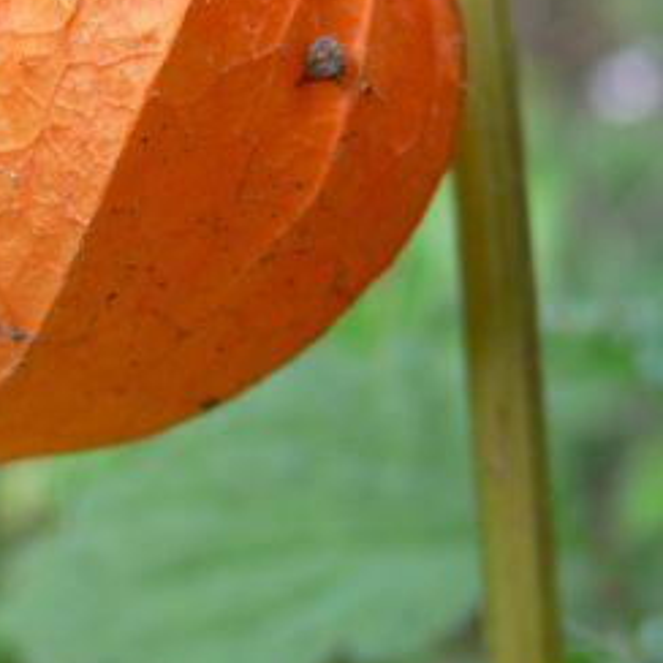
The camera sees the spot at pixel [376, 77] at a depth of 15.8 centimeters.
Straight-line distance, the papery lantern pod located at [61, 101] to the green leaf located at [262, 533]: 8.5 centimeters.
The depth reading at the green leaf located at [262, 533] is 22.7 centimeters.
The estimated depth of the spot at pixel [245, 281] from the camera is 15.6 centimeters.
